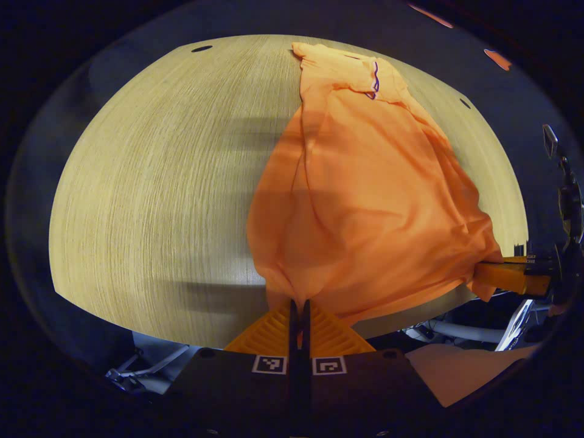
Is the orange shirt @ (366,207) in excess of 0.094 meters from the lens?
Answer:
yes
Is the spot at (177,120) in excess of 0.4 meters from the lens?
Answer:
no
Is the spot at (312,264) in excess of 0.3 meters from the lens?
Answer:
no
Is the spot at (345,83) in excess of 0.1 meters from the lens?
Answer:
yes
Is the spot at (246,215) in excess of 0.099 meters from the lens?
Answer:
yes
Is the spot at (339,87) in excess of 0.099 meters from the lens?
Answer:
yes
